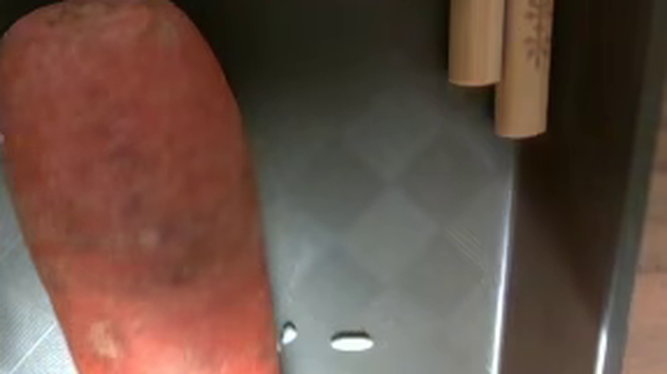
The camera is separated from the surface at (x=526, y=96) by 11.4 centimetres.
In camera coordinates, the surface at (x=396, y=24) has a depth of 11.4 centimetres.
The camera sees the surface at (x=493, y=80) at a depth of 11.2 centimetres.
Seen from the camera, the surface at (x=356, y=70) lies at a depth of 11.4 centimetres.
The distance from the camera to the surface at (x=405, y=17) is 11.4 centimetres.
